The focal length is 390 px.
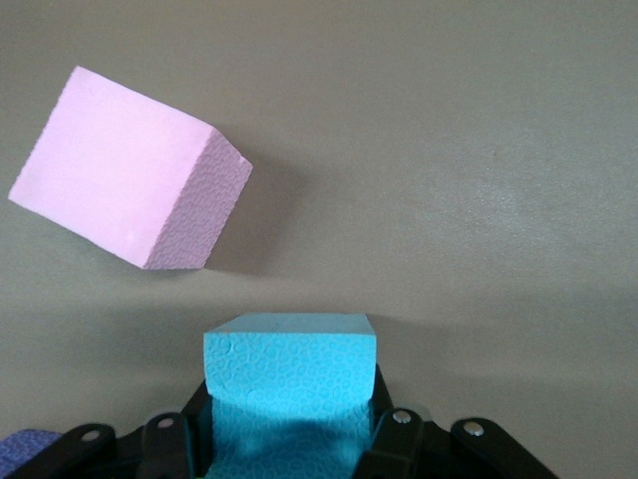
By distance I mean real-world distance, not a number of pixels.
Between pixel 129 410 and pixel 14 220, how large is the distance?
12.3 cm

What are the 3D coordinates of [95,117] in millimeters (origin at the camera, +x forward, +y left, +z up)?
(147, 87, 48)

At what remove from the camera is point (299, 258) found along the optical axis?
193 millimetres

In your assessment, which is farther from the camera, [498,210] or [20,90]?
[20,90]

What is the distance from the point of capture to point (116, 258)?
0.20m

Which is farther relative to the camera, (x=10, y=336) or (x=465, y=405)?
(x=10, y=336)

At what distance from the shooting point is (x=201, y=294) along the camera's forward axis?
19.6 centimetres

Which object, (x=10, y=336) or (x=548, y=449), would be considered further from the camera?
(x=10, y=336)

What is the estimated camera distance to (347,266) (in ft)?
0.63

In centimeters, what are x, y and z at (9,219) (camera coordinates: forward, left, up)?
(21.2, 17.3, 1.2)

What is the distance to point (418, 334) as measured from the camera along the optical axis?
188mm

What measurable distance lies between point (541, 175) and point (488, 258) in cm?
4.9

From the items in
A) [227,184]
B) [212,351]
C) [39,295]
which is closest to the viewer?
[212,351]

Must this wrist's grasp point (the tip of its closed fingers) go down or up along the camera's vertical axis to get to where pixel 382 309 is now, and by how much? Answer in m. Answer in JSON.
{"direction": "up", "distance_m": 0.026}

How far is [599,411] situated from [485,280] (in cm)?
7.9

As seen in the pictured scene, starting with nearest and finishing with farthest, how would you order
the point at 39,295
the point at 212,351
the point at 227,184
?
the point at 212,351, the point at 227,184, the point at 39,295

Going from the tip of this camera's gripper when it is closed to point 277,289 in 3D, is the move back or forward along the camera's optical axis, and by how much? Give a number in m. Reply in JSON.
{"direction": "forward", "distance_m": 0.029}

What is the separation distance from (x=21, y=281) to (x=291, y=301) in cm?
15.0

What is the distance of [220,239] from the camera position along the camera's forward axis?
197mm

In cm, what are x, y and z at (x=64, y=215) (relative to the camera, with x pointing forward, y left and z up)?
(14.5, 9.8, 1.0)

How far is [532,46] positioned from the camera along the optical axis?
0.19m

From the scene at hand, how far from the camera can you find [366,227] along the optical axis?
19.3cm

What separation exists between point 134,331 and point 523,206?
207mm

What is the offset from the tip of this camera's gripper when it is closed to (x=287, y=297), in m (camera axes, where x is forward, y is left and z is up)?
(0.028, 0.006, 0.032)

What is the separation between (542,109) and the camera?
0.19 meters

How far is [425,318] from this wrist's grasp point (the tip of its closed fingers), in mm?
70

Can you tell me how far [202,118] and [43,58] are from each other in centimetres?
10.3
